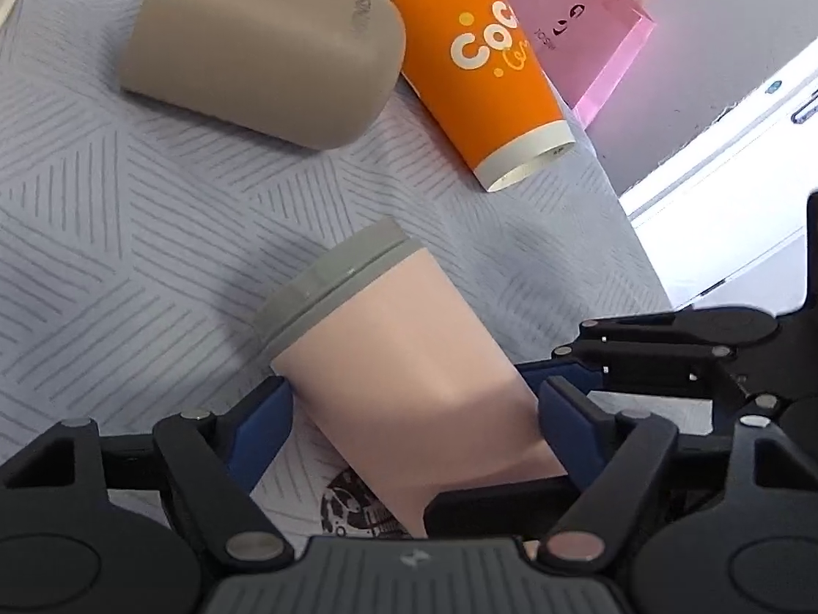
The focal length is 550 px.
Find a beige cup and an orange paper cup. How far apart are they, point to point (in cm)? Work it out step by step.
Beige cup: pixel (390, 362), depth: about 14.3 cm
Orange paper cup: pixel (471, 63), depth: about 27.4 cm
Offset across the image: about 13.6 cm
Depth offset = 27.4 - 14.3 = 13.1 cm
Total distance = sqrt(offset across the image^2 + depth offset^2) = sqrt(13.6^2 + 13.1^2) = 18.9 cm
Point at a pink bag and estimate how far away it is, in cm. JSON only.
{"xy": [589, 27], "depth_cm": 86.8}
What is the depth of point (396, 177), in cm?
26.8
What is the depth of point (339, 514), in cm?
16.6
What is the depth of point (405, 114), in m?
0.30
